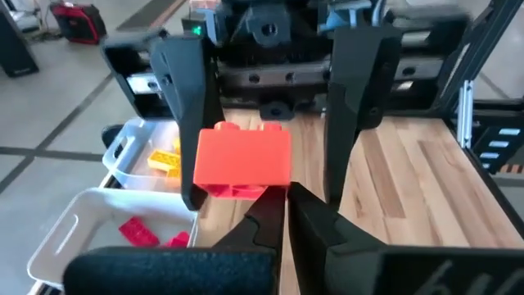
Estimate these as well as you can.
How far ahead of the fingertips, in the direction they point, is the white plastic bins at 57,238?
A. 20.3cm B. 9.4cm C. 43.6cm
A
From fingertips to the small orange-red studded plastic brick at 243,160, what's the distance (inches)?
1.0in.
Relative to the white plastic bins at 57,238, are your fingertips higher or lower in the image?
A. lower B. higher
B
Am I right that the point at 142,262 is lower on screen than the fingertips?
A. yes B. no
A
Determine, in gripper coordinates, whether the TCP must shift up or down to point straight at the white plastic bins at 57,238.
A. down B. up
A
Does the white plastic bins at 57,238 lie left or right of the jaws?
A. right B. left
B
